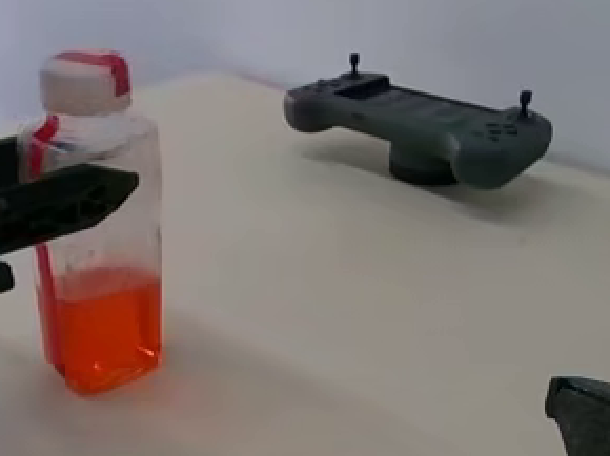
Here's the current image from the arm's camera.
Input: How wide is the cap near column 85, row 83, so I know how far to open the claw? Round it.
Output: 4 cm
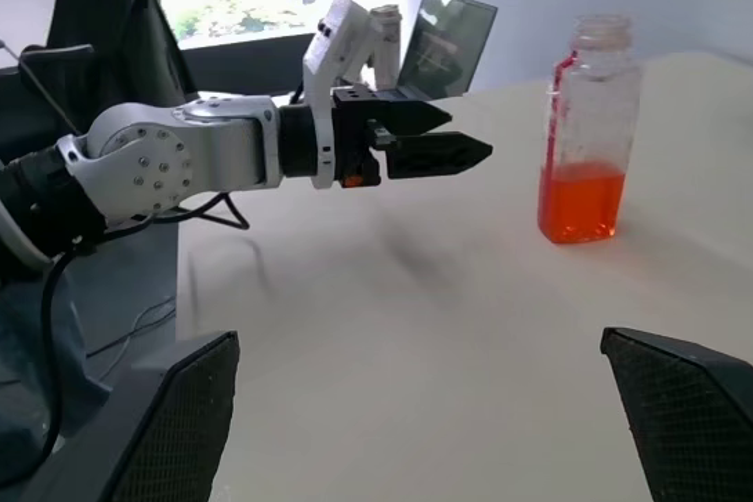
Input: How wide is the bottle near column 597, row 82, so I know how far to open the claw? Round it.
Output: 6 cm
